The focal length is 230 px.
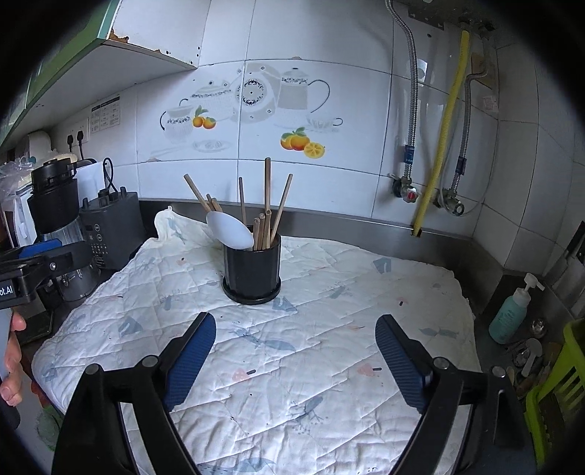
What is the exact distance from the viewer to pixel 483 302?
1.295ft

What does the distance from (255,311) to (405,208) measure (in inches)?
16.73

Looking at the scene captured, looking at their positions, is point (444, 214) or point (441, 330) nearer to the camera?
point (441, 330)

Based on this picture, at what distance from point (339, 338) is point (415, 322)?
164mm

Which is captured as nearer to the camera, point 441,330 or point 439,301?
point 441,330

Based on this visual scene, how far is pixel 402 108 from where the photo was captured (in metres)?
0.41

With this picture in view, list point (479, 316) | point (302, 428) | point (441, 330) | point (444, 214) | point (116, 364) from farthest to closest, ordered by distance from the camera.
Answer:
1. point (444, 214)
2. point (479, 316)
3. point (441, 330)
4. point (116, 364)
5. point (302, 428)

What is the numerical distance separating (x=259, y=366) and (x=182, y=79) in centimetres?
65.4

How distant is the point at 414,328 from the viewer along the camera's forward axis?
13.90 inches

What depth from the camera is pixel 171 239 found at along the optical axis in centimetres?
56.1

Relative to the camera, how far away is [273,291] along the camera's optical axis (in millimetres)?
417

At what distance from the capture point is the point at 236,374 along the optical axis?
10.25 inches

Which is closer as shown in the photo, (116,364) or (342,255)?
(116,364)

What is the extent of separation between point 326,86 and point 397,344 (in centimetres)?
51.0

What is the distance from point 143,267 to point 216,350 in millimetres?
303

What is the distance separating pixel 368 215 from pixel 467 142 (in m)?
0.34

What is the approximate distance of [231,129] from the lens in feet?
1.58

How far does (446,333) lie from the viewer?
33.4 cm

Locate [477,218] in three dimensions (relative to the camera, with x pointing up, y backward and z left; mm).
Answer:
(64, -485, -527)

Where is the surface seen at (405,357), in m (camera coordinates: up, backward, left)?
(-0.047, -0.072, -0.045)

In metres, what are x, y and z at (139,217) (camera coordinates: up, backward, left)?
(0.061, -0.511, 0.412)

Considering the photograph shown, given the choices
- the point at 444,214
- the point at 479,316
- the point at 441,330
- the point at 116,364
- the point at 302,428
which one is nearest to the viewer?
the point at 302,428

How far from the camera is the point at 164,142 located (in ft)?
1.65
